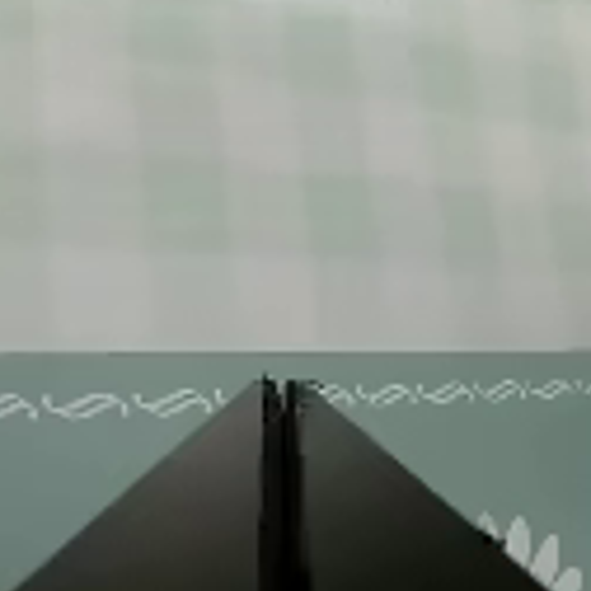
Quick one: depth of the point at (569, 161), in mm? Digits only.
584
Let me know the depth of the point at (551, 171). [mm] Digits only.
573
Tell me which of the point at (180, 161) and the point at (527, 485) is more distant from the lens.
point at (527, 485)
